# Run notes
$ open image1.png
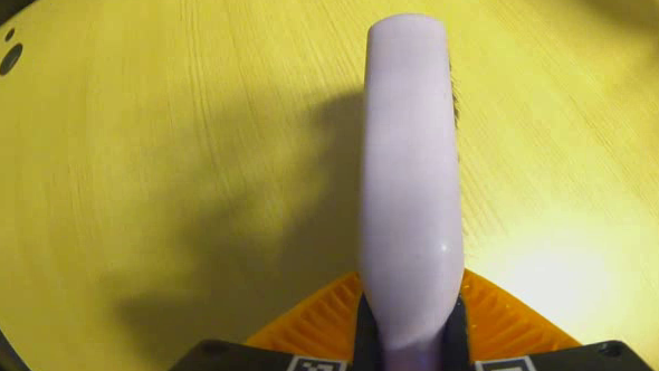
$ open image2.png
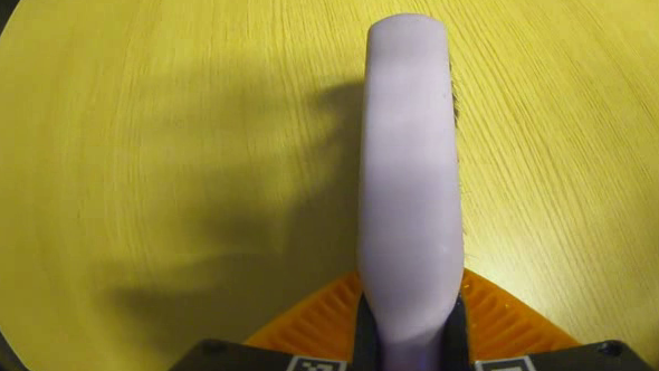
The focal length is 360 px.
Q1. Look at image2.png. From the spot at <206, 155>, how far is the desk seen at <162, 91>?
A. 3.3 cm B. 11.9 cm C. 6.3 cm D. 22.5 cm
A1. C.

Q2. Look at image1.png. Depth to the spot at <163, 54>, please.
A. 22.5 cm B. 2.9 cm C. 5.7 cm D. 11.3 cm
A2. A.

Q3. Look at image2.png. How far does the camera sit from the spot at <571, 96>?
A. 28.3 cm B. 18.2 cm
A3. B.

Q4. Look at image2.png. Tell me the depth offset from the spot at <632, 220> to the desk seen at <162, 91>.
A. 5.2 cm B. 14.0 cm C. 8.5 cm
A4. A.

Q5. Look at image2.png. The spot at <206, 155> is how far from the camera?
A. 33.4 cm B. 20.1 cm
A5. B.

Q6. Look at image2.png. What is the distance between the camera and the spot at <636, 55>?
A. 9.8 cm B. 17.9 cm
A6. B.

